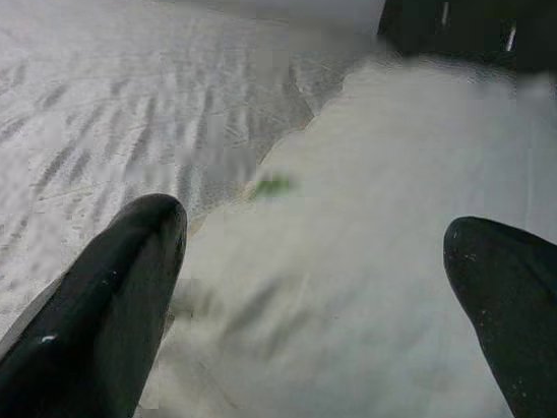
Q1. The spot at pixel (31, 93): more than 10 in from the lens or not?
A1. Yes

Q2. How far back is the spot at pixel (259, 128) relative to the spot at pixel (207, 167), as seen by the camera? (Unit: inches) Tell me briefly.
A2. The spot at pixel (259, 128) sits 4.7 in further back.

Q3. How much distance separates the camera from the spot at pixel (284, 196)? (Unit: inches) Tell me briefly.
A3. Close to 11.2 in.

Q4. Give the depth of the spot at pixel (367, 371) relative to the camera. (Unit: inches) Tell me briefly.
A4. 8.3 in or so.

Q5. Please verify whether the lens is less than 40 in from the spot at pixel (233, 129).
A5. Yes

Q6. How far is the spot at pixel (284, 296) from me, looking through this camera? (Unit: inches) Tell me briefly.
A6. 9.2 in.

